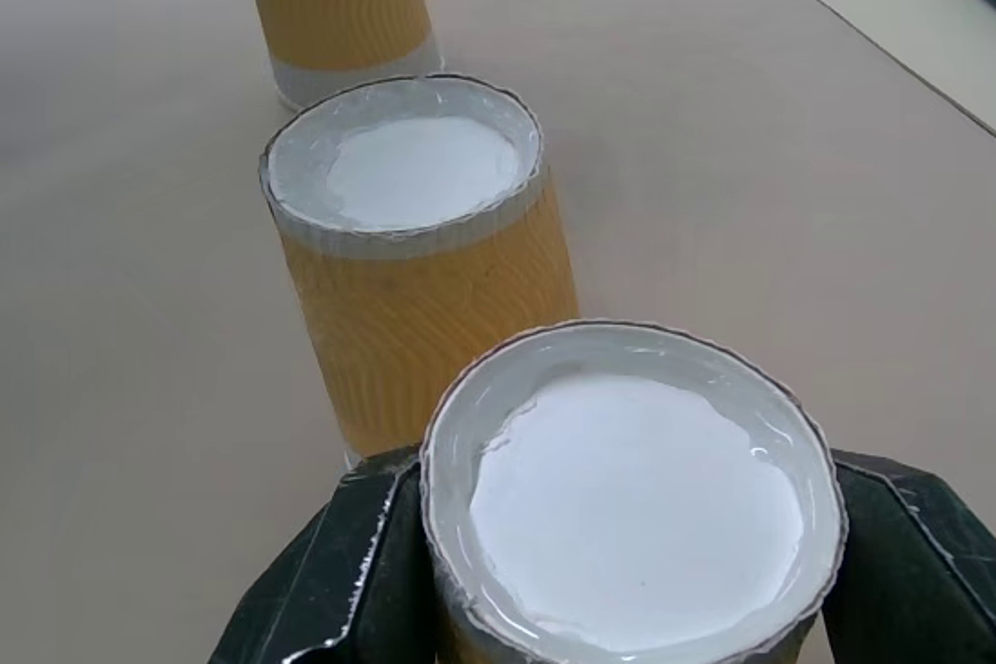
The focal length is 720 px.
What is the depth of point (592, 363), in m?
0.096
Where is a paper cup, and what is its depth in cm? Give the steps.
Position in the image: (635, 519)
Edges: (422, 472), (814, 612)
Apparent size = √((814 − 422)² + (612 − 472)²) = 416 px
True size ≈ 4.5 cm
Distance from the camera = focal length × true size / apparent size = 720 × 4.5 / 416 = 7.8 cm
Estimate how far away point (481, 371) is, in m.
0.092
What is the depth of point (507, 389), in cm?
9.2
